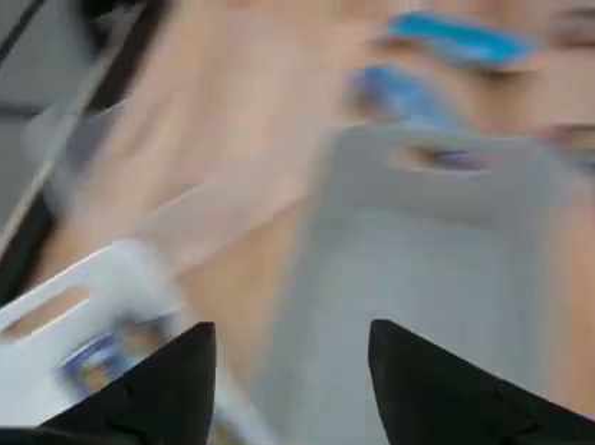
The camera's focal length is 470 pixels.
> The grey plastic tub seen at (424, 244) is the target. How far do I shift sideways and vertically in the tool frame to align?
0.108 meters to the right / 0.043 meters down
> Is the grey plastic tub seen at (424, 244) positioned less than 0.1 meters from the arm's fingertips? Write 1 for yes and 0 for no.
0
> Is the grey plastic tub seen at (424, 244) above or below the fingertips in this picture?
above
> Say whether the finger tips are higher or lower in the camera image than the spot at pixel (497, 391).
higher
